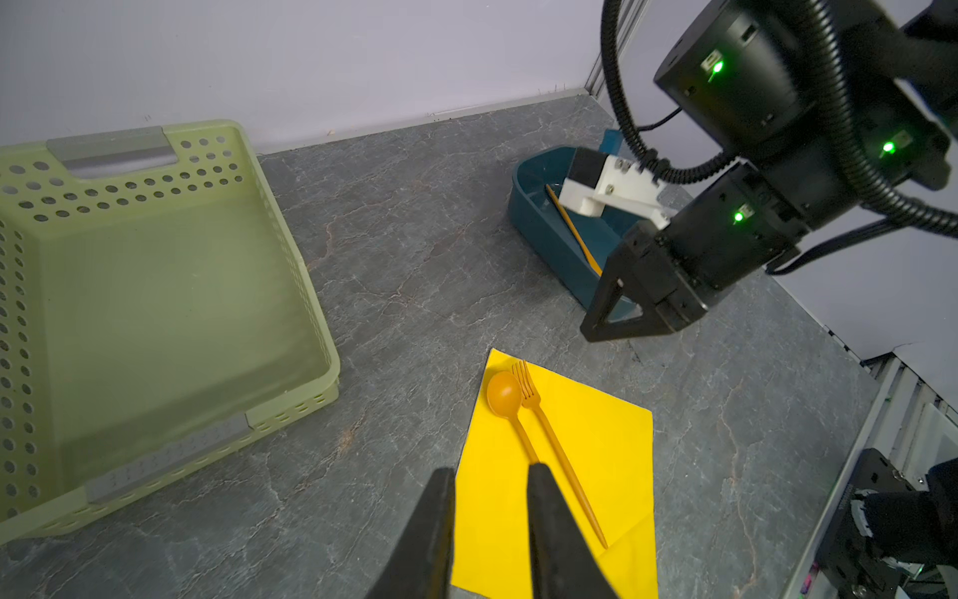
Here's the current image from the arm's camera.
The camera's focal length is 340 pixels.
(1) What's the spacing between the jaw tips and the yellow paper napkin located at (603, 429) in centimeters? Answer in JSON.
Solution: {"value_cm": 31.9}
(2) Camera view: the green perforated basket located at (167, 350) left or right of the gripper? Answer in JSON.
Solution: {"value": "left"}
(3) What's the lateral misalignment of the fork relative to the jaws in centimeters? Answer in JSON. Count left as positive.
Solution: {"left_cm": -4.3}
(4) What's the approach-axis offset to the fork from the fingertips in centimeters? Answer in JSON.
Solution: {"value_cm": 23.7}
